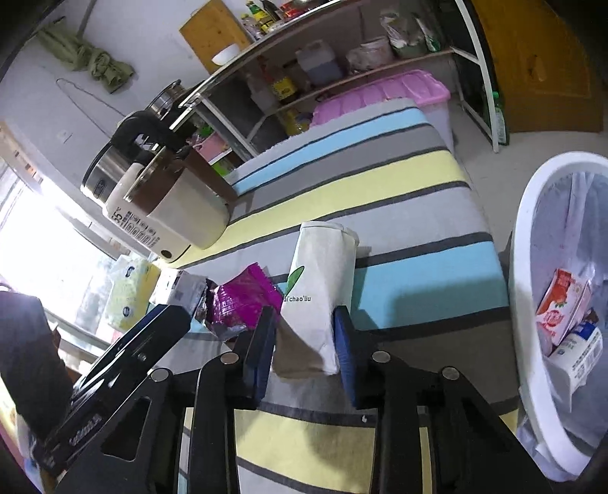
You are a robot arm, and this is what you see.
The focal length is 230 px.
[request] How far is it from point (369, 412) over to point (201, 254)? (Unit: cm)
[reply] Roughly 29.1 centimetres.
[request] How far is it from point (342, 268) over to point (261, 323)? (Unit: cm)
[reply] Roughly 5.2 centimetres.
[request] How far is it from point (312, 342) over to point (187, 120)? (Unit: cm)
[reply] Roughly 111.6 centimetres.
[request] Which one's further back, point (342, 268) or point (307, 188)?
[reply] Point (307, 188).
